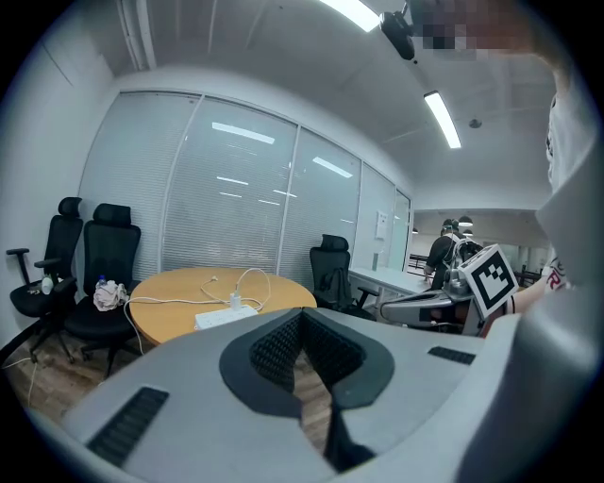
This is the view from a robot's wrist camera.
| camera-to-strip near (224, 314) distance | 1.4 ft. |
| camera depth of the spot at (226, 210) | 3.7 ft. |
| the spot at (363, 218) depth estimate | 6.5 ft. |
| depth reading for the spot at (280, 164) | 4.4 ft. |
